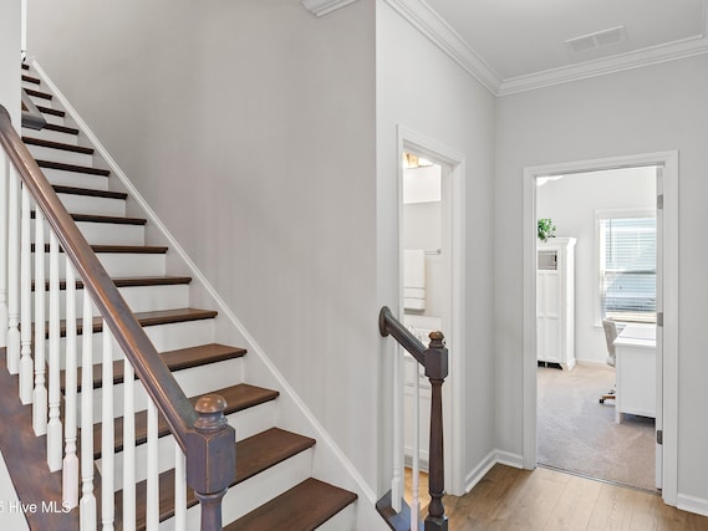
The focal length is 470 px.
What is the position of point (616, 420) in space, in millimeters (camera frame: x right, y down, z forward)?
(2453, 1453, 4362)

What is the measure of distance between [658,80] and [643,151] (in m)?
0.44

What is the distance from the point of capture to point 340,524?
219cm

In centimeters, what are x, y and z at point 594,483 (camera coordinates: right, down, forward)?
(161, 146, 313)

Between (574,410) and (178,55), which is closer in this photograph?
(178,55)

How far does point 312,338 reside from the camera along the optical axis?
7.93 ft

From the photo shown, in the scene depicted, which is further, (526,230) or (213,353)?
(526,230)

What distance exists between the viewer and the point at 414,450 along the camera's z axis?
7.04 feet

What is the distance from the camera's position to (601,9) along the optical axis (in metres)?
2.50

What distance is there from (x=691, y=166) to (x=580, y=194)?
4.08 meters

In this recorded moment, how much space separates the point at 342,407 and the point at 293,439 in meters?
0.31

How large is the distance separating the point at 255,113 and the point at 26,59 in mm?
2994

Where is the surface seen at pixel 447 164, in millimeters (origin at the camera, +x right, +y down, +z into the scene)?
(597, -643, 2988)

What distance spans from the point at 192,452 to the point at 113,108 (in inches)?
126

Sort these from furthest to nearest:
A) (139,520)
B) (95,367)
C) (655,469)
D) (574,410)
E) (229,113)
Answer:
(574,410), (655,469), (229,113), (95,367), (139,520)

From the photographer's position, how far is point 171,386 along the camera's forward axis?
1.16 metres

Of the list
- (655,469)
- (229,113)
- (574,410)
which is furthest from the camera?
(574,410)

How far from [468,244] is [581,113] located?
1.20m

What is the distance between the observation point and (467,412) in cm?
307

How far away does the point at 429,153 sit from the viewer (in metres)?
2.69

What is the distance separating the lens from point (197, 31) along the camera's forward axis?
2.92m

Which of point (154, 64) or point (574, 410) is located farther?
point (574, 410)

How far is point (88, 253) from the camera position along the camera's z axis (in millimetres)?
1375
